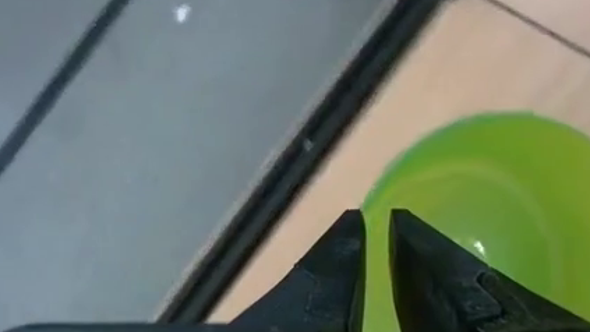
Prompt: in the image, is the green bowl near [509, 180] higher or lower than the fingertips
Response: higher

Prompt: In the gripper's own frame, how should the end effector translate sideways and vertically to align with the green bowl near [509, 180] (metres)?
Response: right: 0.06 m, then down: 0.02 m

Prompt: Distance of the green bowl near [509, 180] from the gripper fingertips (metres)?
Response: 0.11 m

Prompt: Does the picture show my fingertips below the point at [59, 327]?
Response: no

